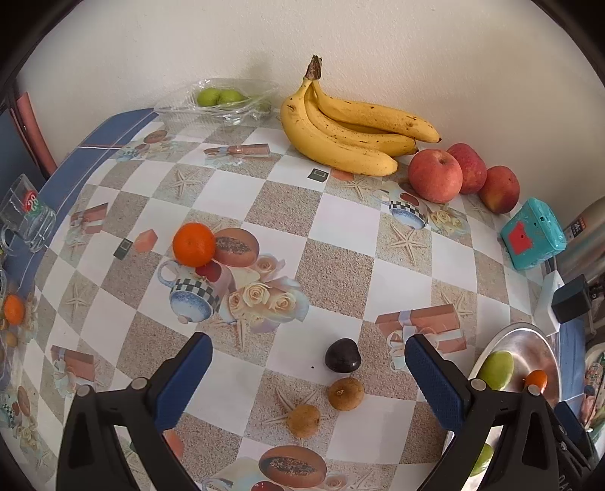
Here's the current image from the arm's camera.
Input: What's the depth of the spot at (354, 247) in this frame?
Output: Around 215mm.
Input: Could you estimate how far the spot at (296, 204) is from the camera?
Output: Around 233mm.
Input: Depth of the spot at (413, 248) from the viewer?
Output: Around 223mm.
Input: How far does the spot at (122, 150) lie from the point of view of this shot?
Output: Around 271mm.
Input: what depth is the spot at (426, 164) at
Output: Around 228mm.
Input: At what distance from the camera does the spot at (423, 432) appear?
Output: Around 144mm.
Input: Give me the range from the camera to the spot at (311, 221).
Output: Around 225mm.
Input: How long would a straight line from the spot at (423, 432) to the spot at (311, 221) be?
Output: Around 227mm.
